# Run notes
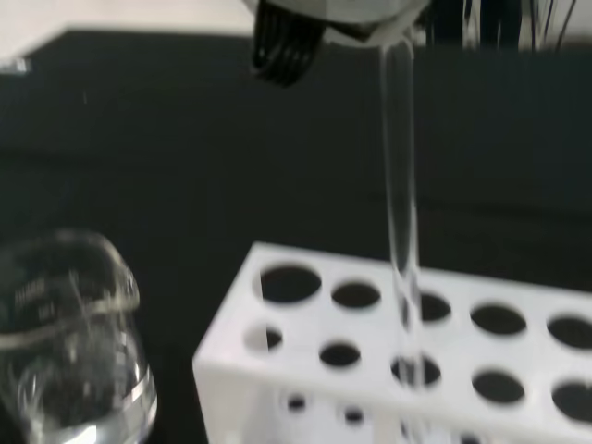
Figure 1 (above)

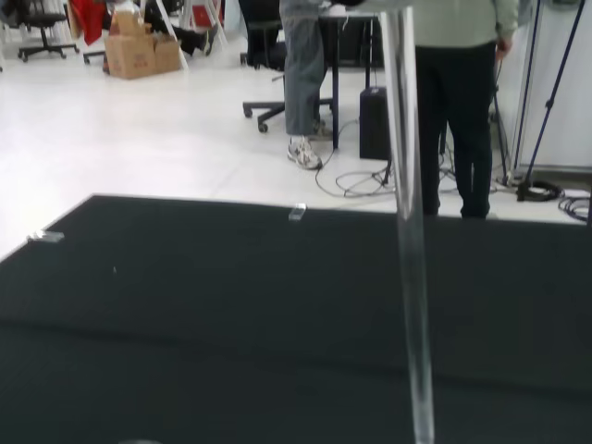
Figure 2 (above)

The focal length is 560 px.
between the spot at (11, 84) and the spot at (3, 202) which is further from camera That's the spot at (11, 84).
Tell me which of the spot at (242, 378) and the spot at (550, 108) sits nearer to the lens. Should be the spot at (242, 378).
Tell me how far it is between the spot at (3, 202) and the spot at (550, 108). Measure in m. The distance is about 2.639 metres.
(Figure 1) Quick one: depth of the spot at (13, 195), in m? Estimated at 0.476 metres.
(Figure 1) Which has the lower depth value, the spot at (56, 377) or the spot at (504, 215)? The spot at (56, 377) sits closer.
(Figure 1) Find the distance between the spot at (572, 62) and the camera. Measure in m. Depth: 0.645 metres.
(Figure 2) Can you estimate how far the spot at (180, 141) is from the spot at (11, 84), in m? Roughly 2.668 metres in a straight line.
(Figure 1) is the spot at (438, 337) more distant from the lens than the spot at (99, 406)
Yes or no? no
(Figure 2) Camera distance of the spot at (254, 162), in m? 3.225 metres.
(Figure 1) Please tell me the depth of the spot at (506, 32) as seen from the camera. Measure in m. 1.981 metres.
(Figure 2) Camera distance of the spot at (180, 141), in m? Roughly 3.629 metres from the viewpoint.
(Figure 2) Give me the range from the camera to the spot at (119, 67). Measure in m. It's about 5.253 metres away.
